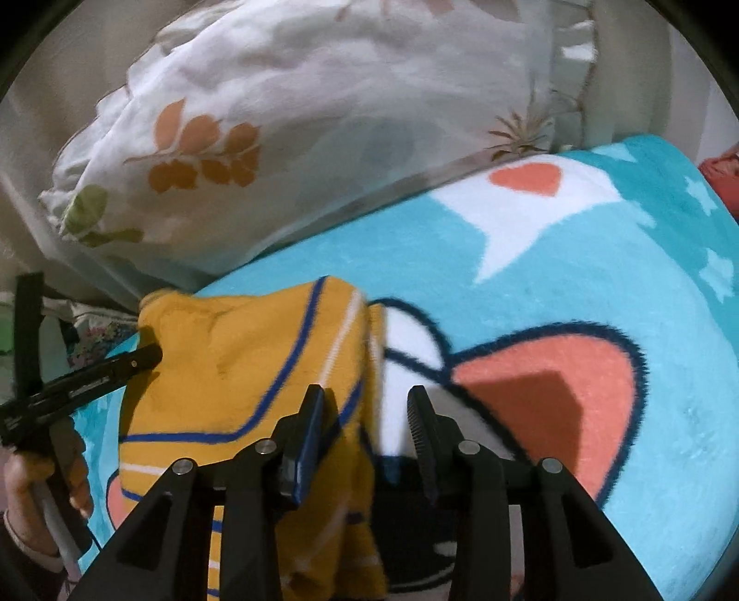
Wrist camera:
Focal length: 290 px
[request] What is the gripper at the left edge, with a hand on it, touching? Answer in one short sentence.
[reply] It is touching the mustard-yellow cloth with blue and white stripes.
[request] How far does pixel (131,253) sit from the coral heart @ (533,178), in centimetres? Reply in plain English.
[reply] My estimate is 34.0 cm.
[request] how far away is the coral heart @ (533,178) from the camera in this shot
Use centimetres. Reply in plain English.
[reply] It's 16.7 cm away.
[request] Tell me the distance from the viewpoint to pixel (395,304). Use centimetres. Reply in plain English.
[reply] Approximately 16.8 cm.
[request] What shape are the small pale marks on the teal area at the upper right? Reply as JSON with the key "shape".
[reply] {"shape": "star"}
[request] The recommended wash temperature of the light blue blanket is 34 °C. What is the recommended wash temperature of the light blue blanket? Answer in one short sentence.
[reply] Its recommended wash temperature is 34 °C.
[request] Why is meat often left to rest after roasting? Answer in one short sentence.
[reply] Resting helps the meat keep more of its juices when it is cut.
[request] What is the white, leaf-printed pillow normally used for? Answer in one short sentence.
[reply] It is normally used to rest your head on.
